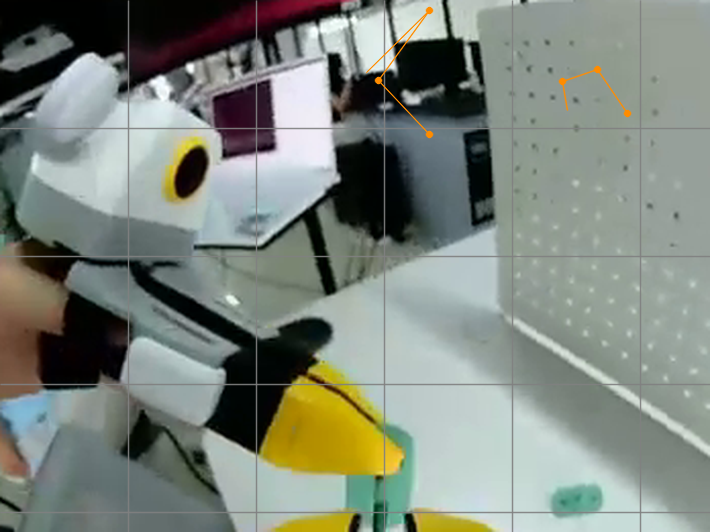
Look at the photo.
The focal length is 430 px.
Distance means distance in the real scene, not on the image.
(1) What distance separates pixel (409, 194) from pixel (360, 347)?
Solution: about 227.3 centimetres
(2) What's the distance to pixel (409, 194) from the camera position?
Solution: about 271.3 centimetres
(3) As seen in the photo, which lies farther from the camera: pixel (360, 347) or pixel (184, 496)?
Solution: pixel (360, 347)
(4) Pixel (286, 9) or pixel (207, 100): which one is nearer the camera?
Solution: pixel (286, 9)
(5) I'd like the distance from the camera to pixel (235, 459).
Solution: about 40.2 centimetres
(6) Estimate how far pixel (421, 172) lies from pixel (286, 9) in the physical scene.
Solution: about 202.0 centimetres
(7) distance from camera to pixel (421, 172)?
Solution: about 255.7 centimetres
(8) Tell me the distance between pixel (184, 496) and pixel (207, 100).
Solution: about 86.0 centimetres
